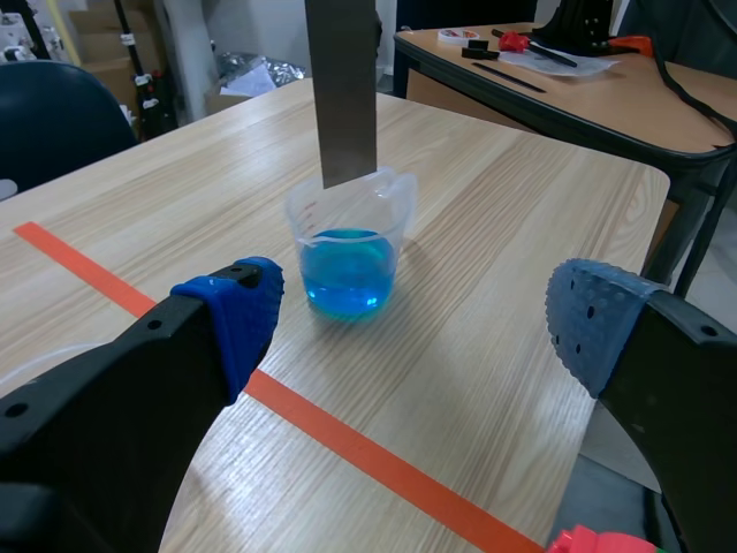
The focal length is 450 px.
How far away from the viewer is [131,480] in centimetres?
7.7

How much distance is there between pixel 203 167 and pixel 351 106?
1.069 feet

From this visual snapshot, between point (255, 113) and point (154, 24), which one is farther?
point (154, 24)

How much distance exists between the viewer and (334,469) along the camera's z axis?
276 millimetres

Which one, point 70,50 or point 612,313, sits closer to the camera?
point 612,313

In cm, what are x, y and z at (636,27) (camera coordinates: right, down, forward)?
(61.3, -60.0, 104.2)

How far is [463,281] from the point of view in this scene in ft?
1.338

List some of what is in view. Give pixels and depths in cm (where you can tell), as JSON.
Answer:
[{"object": "plate", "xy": [342, 86], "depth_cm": 27.8}, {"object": "beaker", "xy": [347, 257]}]

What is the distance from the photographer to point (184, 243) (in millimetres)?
437

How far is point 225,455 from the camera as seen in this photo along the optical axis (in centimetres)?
28.0

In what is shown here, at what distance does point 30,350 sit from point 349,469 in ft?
0.847

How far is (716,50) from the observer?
0.958 meters

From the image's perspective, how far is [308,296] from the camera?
0.367 meters

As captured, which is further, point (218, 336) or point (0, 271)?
point (0, 271)

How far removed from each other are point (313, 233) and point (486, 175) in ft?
0.966

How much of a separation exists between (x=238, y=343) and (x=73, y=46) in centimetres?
251.7

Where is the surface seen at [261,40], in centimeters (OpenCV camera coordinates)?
(-58.0, -128.2, 236.2)

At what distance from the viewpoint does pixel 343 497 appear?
263mm
